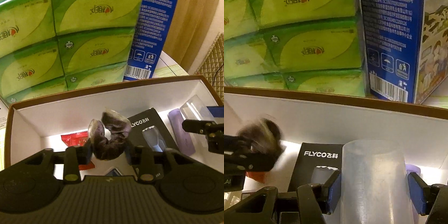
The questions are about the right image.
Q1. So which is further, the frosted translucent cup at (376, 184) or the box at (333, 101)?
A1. The more distant is the box.

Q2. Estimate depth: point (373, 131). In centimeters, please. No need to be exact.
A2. Approximately 21 centimeters.

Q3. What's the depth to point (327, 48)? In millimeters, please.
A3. It's roughly 256 millimeters from the lens.

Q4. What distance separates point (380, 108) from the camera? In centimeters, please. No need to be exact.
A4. 18 centimeters from the camera.

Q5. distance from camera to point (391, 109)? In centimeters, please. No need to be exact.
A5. It's about 18 centimeters away.

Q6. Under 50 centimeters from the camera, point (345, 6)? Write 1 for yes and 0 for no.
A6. 1

